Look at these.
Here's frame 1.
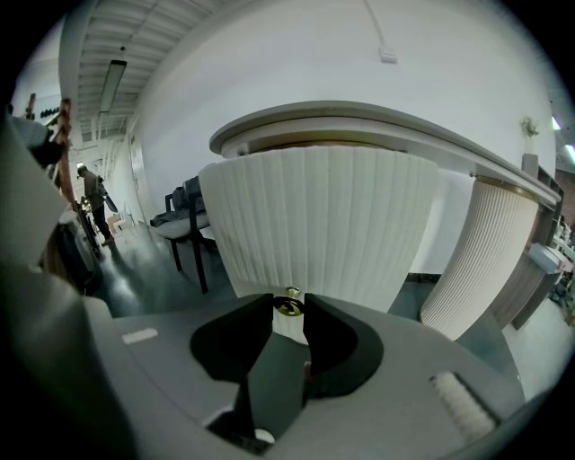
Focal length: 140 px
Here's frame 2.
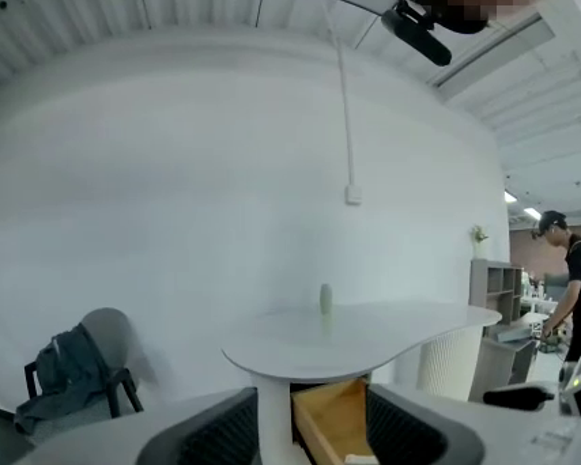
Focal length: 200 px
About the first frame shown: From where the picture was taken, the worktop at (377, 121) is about 10.8 centimetres away.
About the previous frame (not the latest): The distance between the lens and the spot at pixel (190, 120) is 81.2 centimetres.
